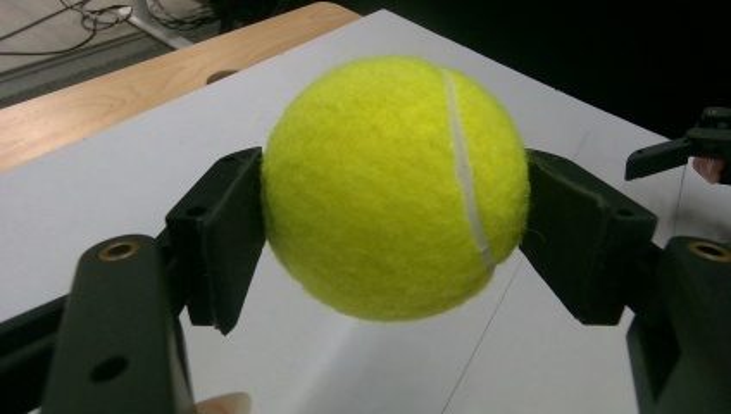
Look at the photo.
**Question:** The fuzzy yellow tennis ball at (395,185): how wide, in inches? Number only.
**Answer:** 2.7

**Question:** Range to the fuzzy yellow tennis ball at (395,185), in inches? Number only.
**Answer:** 3.1

